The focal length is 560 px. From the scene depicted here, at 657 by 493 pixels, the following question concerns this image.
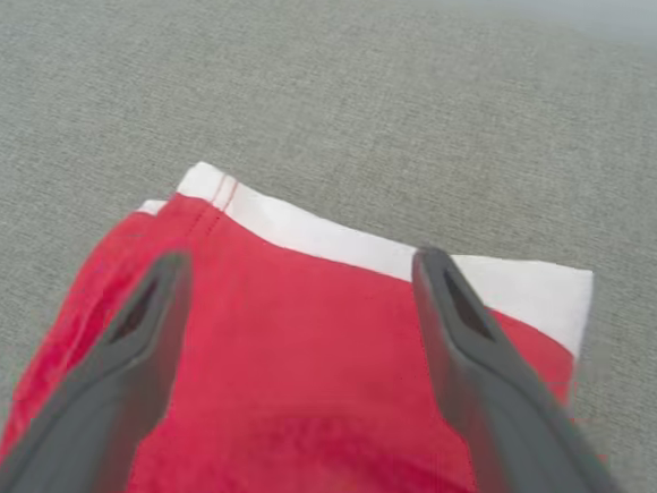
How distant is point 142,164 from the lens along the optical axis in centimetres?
25.5

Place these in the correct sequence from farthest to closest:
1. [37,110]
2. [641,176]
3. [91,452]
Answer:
[37,110] > [641,176] > [91,452]

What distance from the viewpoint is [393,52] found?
0.29m

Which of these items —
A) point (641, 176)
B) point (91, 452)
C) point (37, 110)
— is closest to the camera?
point (91, 452)

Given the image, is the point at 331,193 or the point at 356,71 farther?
the point at 356,71

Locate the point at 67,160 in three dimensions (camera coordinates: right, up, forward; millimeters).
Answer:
(-124, 41, 259)

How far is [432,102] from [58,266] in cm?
18.6

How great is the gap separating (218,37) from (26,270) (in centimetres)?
15.4

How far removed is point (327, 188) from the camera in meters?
0.24

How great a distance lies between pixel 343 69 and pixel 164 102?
91 millimetres

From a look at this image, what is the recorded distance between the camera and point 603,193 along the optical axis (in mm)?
236

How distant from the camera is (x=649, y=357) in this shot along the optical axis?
0.20 metres

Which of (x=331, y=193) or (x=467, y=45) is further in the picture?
(x=467, y=45)

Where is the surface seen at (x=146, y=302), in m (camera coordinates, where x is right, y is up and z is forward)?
(-0.030, -0.009, 0.091)

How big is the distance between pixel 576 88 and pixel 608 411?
15.6 cm

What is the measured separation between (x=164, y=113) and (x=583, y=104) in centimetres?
20.2

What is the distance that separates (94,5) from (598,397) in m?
0.33

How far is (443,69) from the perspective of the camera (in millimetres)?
278

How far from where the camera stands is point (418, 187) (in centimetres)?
24.1

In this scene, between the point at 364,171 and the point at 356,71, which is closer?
the point at 364,171

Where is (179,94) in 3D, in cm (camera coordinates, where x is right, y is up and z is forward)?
(-7.5, 7.6, 27.5)

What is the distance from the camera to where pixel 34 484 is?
0.06 metres

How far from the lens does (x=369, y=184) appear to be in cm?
24.4
